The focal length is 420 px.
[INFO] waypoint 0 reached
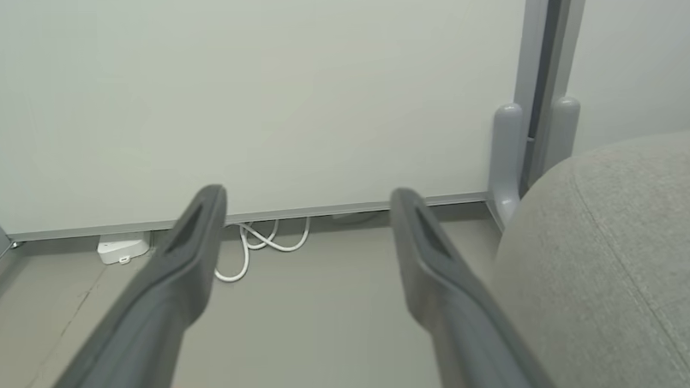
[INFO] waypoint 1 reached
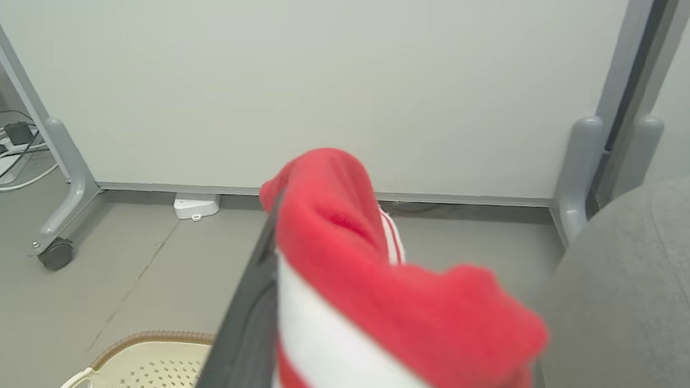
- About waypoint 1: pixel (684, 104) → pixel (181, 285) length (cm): 84.0
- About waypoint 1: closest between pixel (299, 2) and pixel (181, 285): pixel (299, 2)
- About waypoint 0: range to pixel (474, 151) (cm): 67.9
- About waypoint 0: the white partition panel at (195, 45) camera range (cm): 55.7
